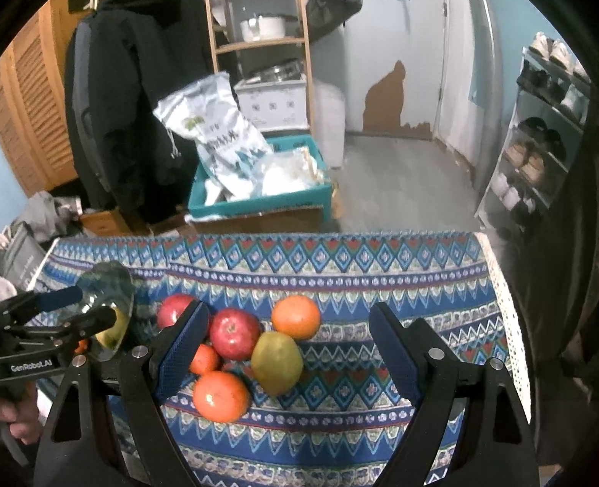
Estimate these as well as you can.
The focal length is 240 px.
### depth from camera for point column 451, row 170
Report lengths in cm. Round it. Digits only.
121

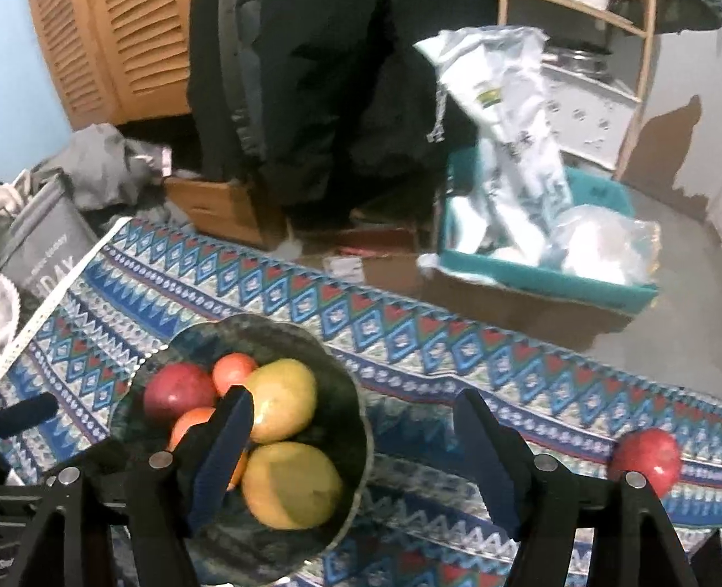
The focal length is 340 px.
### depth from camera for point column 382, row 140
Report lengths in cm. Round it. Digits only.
53

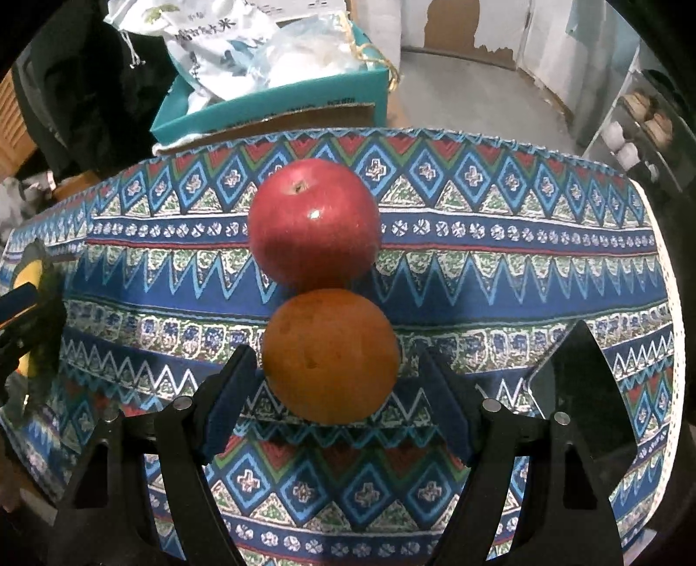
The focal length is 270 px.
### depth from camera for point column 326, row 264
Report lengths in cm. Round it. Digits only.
12

